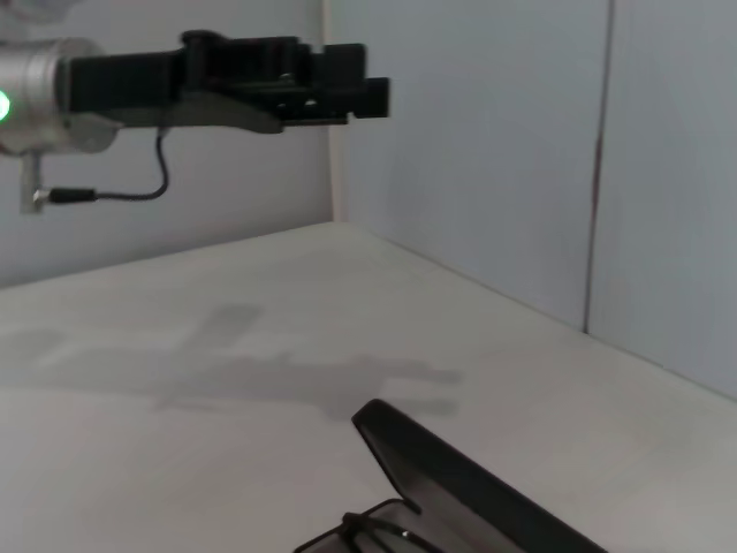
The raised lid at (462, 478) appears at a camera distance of 0.266 m.
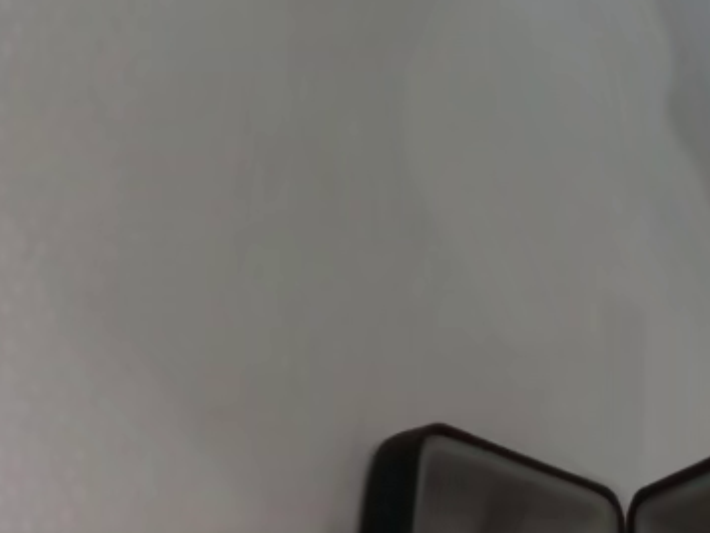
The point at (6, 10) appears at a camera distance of 0.205 m.
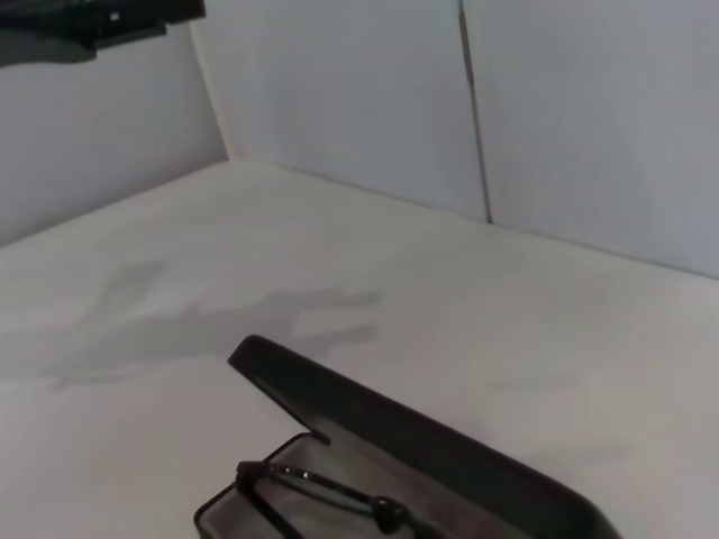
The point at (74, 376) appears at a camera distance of 0.417 m.
